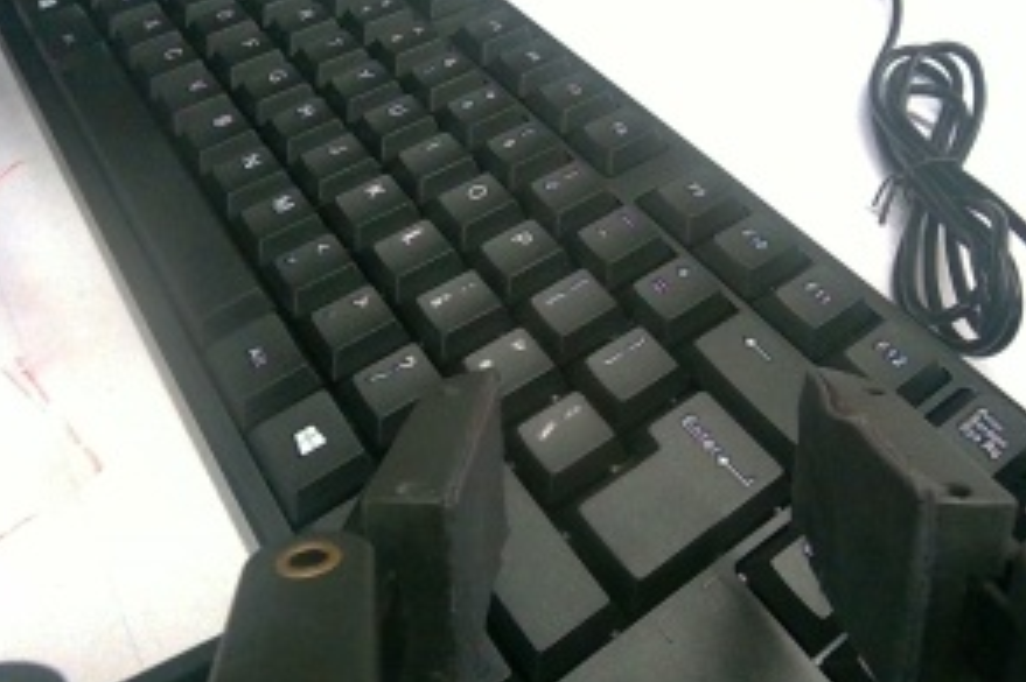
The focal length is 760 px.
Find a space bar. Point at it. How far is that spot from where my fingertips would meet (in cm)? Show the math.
Where the fingertips would meet: pixel (643, 431), depth ≈ 11.2 cm
Space bar: pixel (204, 274), depth ≈ 16.3 cm
Ahead = object depth − fingertip depth = 16.3 − 11.2 = 5.1 cm
Right of the fingertips ≈ -9.0 cm
Down from the fingertips ≈ -3.1 cm
Total distance = √(ahead² + right² + down²) = √(5.1² + (-9.0)² + (-3.1)²) = 10.8 cm
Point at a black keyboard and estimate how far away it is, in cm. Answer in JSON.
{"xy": [397, 204], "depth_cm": 17.2}
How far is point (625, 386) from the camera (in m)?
0.142
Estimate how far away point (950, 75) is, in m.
0.225
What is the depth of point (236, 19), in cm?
21.7
